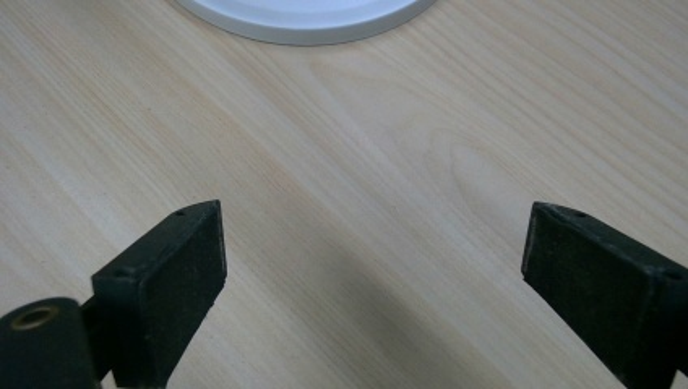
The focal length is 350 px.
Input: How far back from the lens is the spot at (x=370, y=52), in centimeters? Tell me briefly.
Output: The spot at (x=370, y=52) lies at roughly 19.2 cm from the camera.
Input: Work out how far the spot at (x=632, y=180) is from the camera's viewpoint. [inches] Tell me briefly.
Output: The camera sees the spot at (x=632, y=180) at a depth of 7.0 in.
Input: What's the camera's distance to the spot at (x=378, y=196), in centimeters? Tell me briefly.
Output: The range from the camera to the spot at (x=378, y=196) is 17.0 cm.
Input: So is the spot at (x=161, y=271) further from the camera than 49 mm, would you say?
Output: yes
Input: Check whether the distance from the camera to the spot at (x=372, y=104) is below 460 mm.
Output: yes
